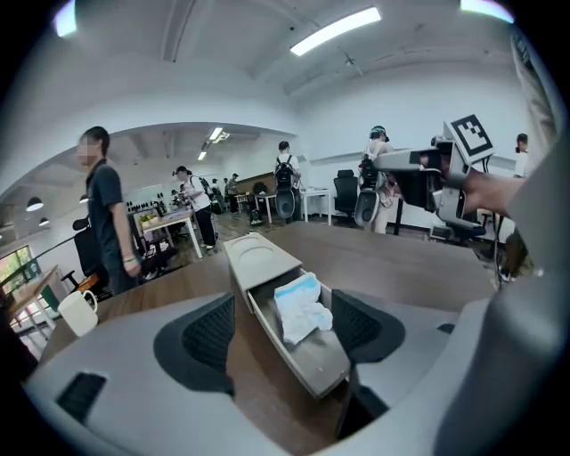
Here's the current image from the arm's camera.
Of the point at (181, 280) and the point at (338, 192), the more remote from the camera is the point at (338, 192).
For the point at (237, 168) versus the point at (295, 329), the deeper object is the point at (237, 168).
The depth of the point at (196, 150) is 452 cm.
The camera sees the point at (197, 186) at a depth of 205 cm.
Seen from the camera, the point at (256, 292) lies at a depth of 25 cm.
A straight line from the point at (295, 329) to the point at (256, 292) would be 12 cm long.
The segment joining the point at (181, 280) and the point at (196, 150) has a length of 631 cm.
